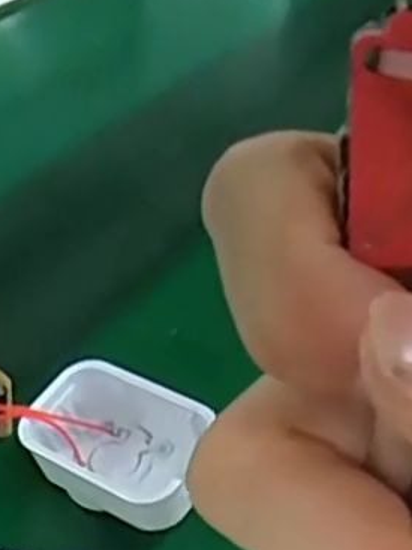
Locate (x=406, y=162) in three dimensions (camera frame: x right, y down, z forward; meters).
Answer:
(0.024, -0.013, 0.115)

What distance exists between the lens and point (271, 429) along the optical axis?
12.6 cm

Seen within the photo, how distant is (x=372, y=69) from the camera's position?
4.41 inches

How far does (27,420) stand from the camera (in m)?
0.339

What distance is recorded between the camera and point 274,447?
0.125 metres

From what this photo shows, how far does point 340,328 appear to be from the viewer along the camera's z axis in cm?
11.4

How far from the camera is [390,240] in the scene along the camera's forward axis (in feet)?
0.392

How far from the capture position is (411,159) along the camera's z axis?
115mm

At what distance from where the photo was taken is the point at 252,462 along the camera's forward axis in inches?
4.86

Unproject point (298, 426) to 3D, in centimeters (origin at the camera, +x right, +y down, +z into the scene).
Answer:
(1.3, 2.1, 12.7)

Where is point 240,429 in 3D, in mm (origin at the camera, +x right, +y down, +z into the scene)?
(5, 21, 127)

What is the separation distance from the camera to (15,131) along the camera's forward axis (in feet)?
4.017
